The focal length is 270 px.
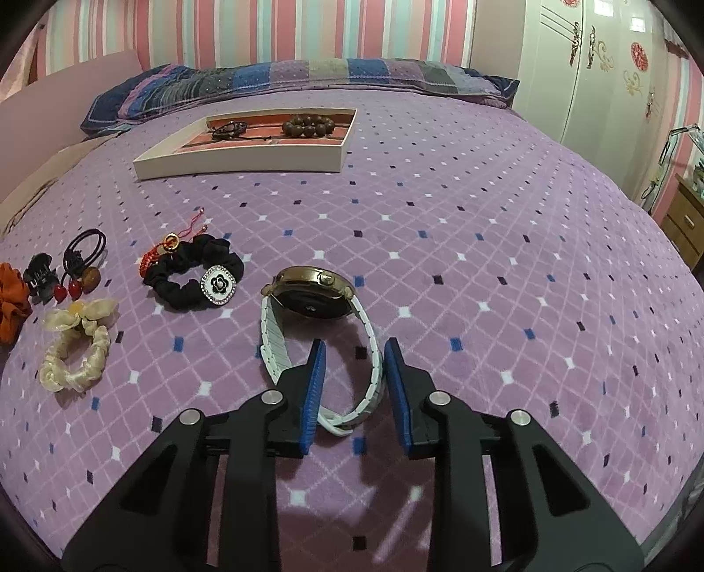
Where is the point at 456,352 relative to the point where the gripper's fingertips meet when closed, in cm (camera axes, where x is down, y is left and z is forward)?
(0.3, -5.7, 0.8)

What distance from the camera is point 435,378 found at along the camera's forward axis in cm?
12.7

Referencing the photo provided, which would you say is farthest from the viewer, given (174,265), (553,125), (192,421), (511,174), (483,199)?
(553,125)

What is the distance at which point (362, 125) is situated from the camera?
0.47 m

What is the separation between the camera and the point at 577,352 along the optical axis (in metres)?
0.13

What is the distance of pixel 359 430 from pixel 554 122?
1678 millimetres

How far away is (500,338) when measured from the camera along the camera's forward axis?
0.14m

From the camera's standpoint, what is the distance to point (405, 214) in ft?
0.78

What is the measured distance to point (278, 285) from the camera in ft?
0.43

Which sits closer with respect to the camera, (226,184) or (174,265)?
(174,265)

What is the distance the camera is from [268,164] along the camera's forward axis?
0.977 ft

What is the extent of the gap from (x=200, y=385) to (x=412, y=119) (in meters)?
0.62

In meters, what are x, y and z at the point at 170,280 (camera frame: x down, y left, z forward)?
(0.000, 0.133, 0.168)

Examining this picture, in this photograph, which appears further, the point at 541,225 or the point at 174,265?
the point at 541,225

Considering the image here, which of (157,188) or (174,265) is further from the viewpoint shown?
(157,188)

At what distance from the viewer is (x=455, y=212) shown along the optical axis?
245mm

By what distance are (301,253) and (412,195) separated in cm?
14.0

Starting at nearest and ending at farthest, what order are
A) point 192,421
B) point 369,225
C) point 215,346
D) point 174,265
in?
point 192,421, point 215,346, point 174,265, point 369,225

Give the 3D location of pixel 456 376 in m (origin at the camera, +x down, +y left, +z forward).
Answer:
(0.050, -0.054, 0.128)

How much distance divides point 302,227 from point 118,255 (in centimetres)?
18.5

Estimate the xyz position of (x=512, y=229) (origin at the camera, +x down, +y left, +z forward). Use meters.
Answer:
(-0.050, -0.157, 0.229)

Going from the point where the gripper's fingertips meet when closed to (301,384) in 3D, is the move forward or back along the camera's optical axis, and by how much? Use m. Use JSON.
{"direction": "back", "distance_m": 0.046}

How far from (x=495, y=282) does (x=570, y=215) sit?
8.94 inches

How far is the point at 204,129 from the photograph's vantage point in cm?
46.2

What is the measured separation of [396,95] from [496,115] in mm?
382

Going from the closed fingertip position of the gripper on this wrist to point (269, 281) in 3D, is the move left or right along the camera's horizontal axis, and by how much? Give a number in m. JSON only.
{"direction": "left", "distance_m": 0.054}

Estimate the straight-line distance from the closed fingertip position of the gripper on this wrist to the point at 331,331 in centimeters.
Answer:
2.4
